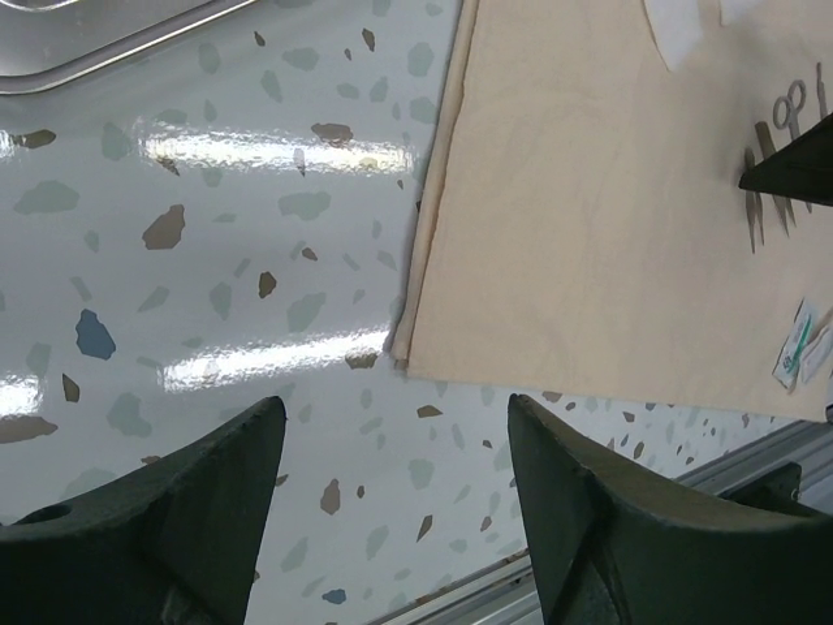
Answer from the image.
Operator: How much does the wrist need to advance for the fingertips to be even with the shiny rectangular metal tray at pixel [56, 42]?
Robot: ~0.118 m
Operator: Which direction and how far sideways to align the fingertips with the shiny rectangular metal tray?
Robot: 0.126 m to the left
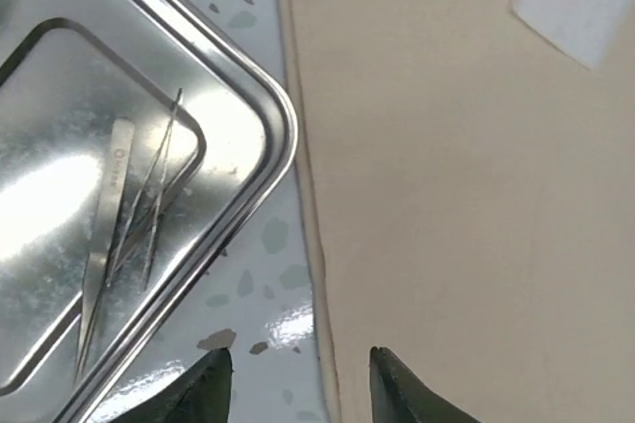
Operator: How much does the wrist need to advance for the fingertips to be even with the shiny rectangular metal tray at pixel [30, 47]?
Robot: ~0.154 m
Operator: Which direction and how far sideways to align the fingertips with the shiny rectangular metal tray?
Robot: 0.129 m to the left
